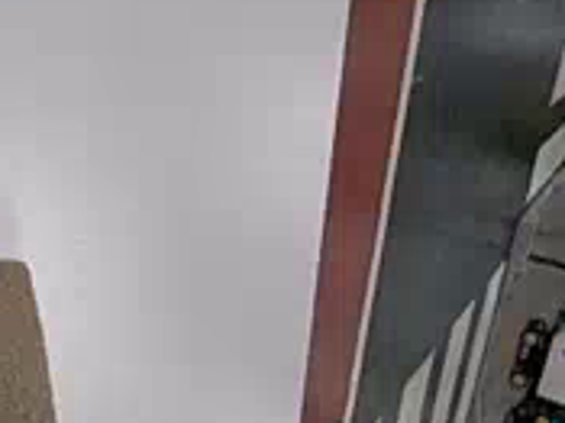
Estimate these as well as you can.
(1) Tell me the distance between the camera and the surface at (524, 321). Measure in m. Digits only.
Solution: 7.66
(2) In this photo, does the surface at (150, 318) lie less than 0.24 m from the point the shot was taken from?
Solution: No
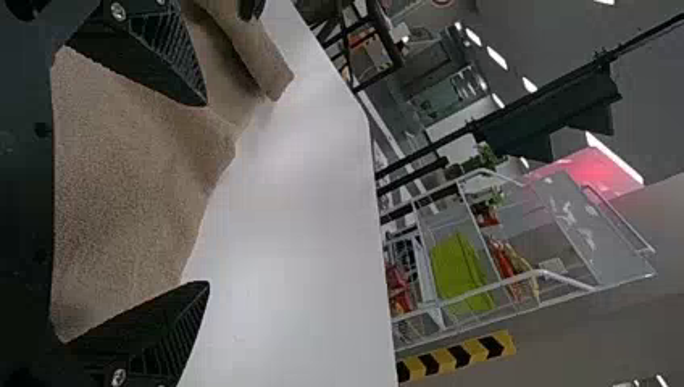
(3) Tell me the distance between the camera and the surface at (625, 315). Measure in m. Digits only.
Solution: 1.75
(4) In this photo, does the surface at (425, 353) lie less than 5 m from the point the shot was taken from?
Solution: Yes
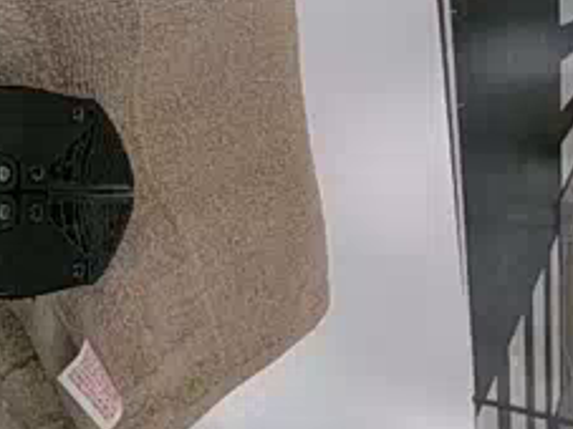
(5) Tell me the distance between the camera and the surface at (450, 185). Measure in m. Digits only.
Solution: 0.57
(6) In this photo, does the surface at (427, 374) lie less than 1 m from the point the shot was taken from?
Solution: Yes
